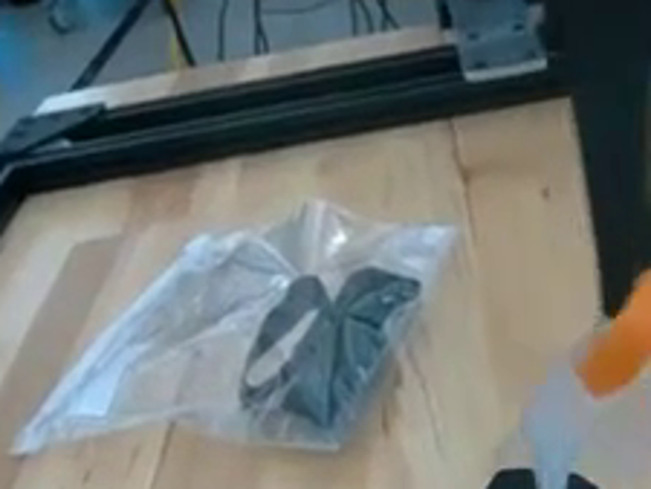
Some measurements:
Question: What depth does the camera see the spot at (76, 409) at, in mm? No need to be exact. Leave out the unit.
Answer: 402

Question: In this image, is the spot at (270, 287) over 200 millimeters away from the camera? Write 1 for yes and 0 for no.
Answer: 1

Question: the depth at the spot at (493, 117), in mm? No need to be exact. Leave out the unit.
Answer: 564

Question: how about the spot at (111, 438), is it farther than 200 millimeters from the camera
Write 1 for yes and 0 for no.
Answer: 1

